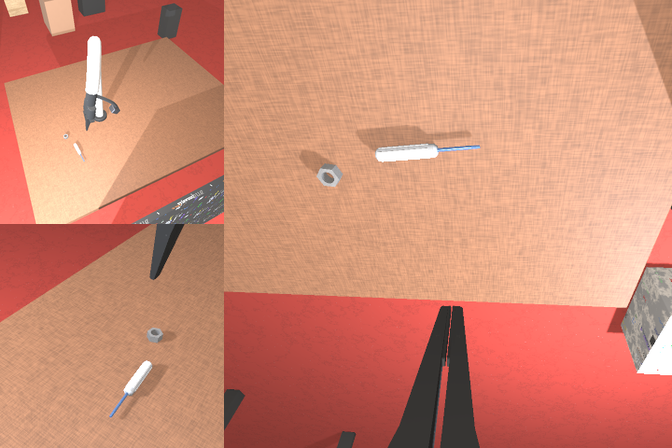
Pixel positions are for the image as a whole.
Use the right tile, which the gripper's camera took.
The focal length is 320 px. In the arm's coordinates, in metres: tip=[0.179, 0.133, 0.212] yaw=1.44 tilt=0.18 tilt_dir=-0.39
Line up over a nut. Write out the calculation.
Nut: pixel (326, 178)
Going straight down, the gripper lands at: (480, 110)
Error right in the picture ≈ -0.202 m
Error up in the picture ≈ -0.091 m
Picture right, in the arm's axes = (cos(yaw), sin(yaw)) = (cos(1.44), sin(1.44)) = (0.130, 0.991)
Picture up, in the arm's axes = (-sin(yaw), cos(yaw)) = (-0.991, 0.130)
Move = error right × picture right + error up × picture up = -0.202 × (0.130, 0.991) + (-0.091) × (-0.991, 0.130) = (0.064, -0.212) m
Target = tip + move = (0.179, 0.133) + (0.064, -0.212) = (0.243, -0.079) m
Distance to move = √(0.064² + (-0.212)²) = 0.221 m
Lined up before the move (within 0.02 m)? 0.221 ≥ 0.02, so no
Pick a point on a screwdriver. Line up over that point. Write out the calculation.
Screwdriver: pixel (414, 151)
Going straight down, the gripper lands at: (480, 110)
Error right in the picture ≈ -0.075 m
Error up in the picture ≈ -0.044 m
Picture right, in the arm's axes = (cos(yaw), sin(yaw)) = (cos(1.44), sin(1.44)) = (0.130, 0.991)
Picture up, in the arm's axes = (-sin(yaw), cos(yaw)) = (-0.991, 0.130)
Move = error right × picture right + error up × picture up = -0.075 × (0.130, 0.991) + (-0.044) × (-0.991, 0.130) = (0.034, -0.080) m
Target = tip + move = (0.179, 0.133) + (0.034, -0.080) = (0.213, 0.053) m
Distance to move = √(0.034² + (-0.080)²) = 0.087 m
Lined up before the move (within 0.02 m)? 0.087 ≥ 0.02, so no
